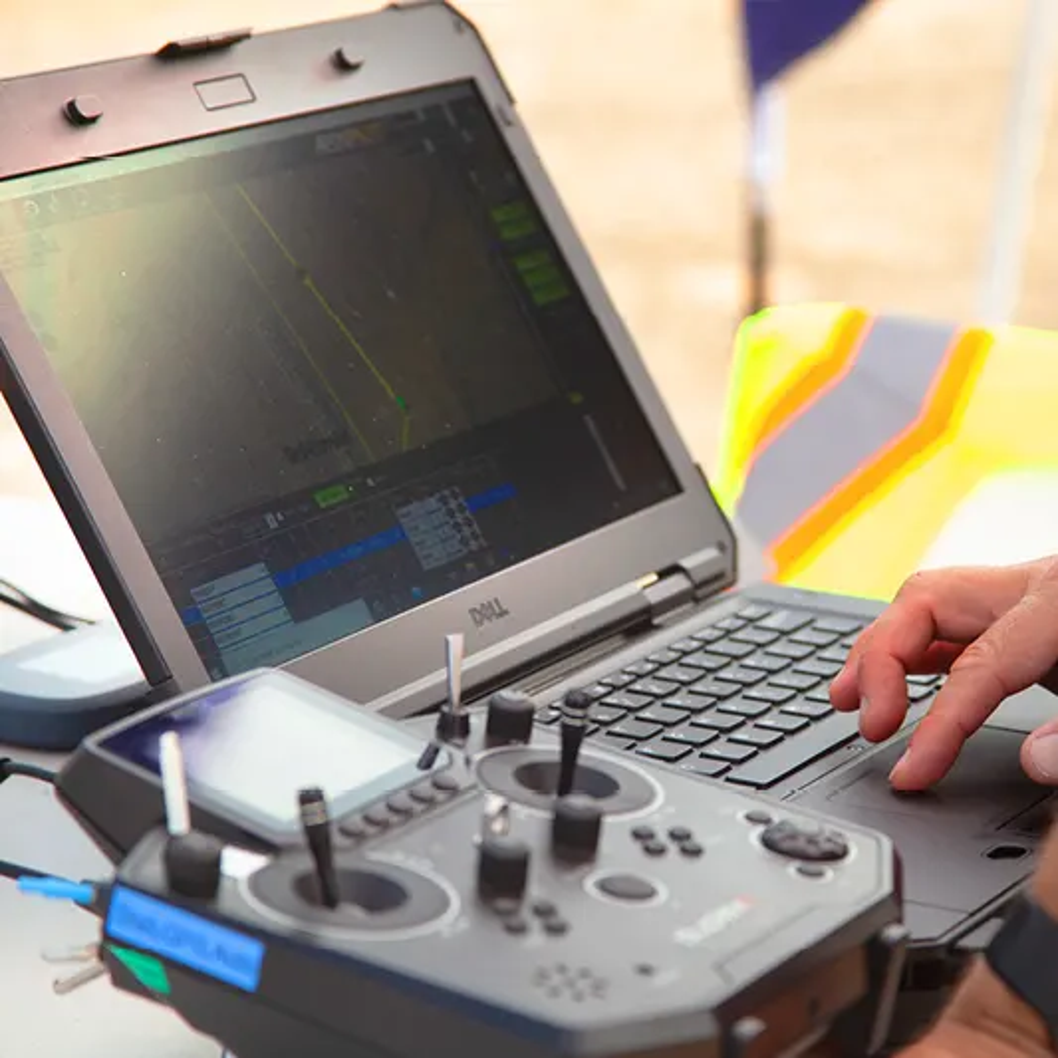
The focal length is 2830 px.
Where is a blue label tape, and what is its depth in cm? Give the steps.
Pixel: (185, 939)
Opposite edges: (110, 906), (259, 971)
Size in pixels = sqrt((259 - 110)**2 + (971 - 906)**2) = 163 px
Physical size ~ 4.3 cm
Distance = focal length * physical size / size in pixels = 2830 * 4.3 / 163 = 74.7 cm
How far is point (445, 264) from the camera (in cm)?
112.0
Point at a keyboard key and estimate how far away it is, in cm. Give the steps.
Pixel: (796, 751)
Opposite edges: (729, 781), (858, 719)
Size in pixels = sqrt((858 - 729)**2 + (781 - 719)**2) = 143 px
Physical size ~ 5.0 cm
Distance = focal length * physical size / size in pixels = 2830 * 5.0 / 143 = 99.0 cm
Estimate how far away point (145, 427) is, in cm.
99.8
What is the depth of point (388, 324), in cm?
109.0
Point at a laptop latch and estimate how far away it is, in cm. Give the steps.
Pixel: (203, 44)
Opposite edges: (155, 54), (253, 34)
Size in pixels = sqrt((253 - 155)**2 + (54 - 34)**2) = 100 px
Physical size ~ 3.7 cm
Distance = focal length * physical size / size in pixels = 2830 * 3.7 / 100 = 104.7 cm
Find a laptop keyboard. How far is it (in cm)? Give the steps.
Pixel: (733, 699)
Opposite edges: (542, 723), (935, 679)
Size in pixels = sqrt((935 - 542)**2 + (723 - 679)**2) = 395 px
Physical size ~ 14.6 cm
Distance = focal length * physical size / size in pixels = 2830 * 14.6 / 395 = 104.6 cm
